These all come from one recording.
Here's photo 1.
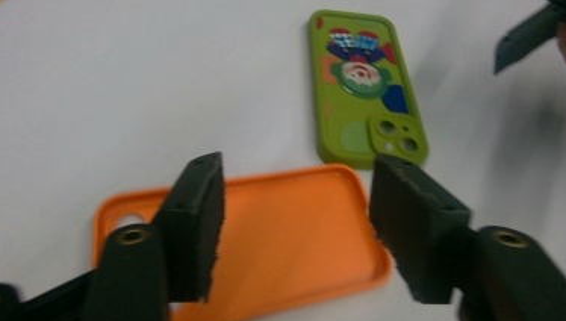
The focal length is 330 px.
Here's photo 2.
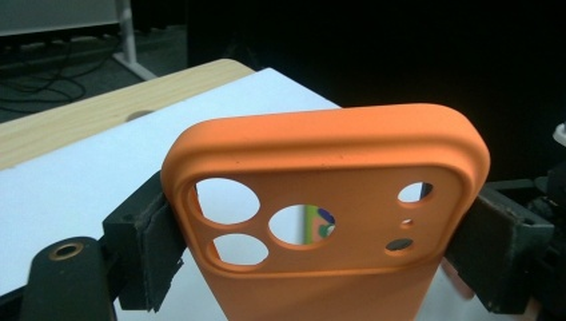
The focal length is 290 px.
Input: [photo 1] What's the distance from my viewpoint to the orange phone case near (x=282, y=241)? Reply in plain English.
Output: The camera sees the orange phone case near (x=282, y=241) at a depth of 18.7 cm.
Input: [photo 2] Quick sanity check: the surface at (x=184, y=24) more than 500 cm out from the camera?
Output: No.
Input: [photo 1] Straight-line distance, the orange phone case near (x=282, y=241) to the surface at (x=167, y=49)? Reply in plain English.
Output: The direct distance between the orange phone case near (x=282, y=241) and the surface at (x=167, y=49) works out to 17.2 cm.
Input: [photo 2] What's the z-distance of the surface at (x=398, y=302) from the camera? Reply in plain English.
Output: The z-distance from the camera to the surface at (x=398, y=302) is 9.6 cm.
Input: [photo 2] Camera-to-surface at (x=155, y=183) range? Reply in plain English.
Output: The distance from the camera to the surface at (x=155, y=183) is 7.9 cm.
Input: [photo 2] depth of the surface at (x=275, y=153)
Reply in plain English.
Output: The distance from the camera to the surface at (x=275, y=153) comes out to 6.2 cm.
